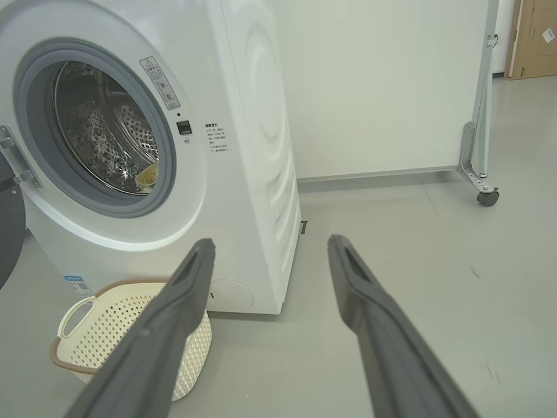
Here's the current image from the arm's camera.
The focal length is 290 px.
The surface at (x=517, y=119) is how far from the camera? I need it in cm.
Around 156.9 cm.
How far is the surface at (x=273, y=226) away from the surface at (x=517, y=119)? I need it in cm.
Around 172.7 cm.
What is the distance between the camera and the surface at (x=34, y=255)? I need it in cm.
Around 118.7 cm.
